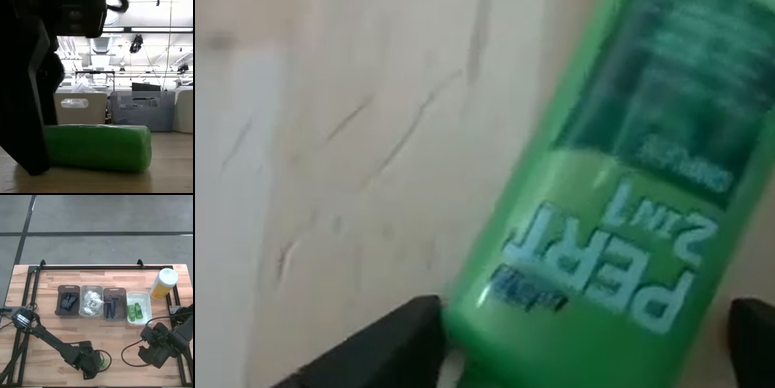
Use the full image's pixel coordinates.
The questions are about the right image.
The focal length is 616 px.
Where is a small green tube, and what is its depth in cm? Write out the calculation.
Location: (649, 200)
Edges: (528, 146), (733, 254)
Size in pixels = sqrt((733 - 528)^2 + (254 - 146)^2) = 232 px
Physical size: about 3.2 cm
Distance = focal length * physical size / size in pixels = 616 * 3.2 / 232 = 8.5 cm
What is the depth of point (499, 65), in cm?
10.7
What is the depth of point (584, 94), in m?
0.084
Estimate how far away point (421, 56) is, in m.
0.107
